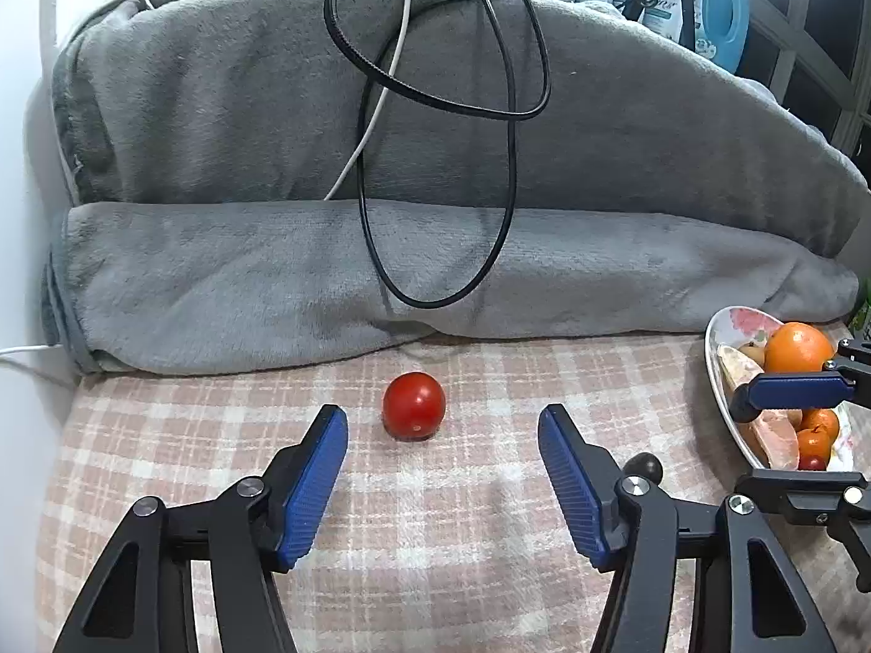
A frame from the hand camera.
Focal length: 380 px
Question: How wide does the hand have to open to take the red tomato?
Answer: Something like 1.2 inches.

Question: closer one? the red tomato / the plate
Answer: The red tomato, it seems.

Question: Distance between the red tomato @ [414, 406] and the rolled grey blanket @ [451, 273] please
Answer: 2.9 inches

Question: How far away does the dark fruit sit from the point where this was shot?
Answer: Looks like 6.5 inches.

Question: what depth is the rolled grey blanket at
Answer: Roughly 8.1 inches.

